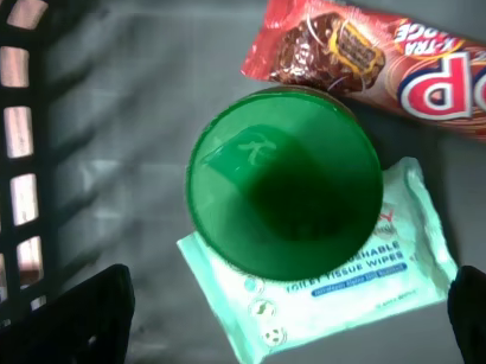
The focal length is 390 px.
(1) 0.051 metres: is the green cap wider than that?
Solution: yep
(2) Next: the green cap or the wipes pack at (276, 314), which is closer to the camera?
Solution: the green cap
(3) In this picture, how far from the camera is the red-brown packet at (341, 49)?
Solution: 0.185 metres
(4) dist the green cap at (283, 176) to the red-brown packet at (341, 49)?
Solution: 0.086 metres
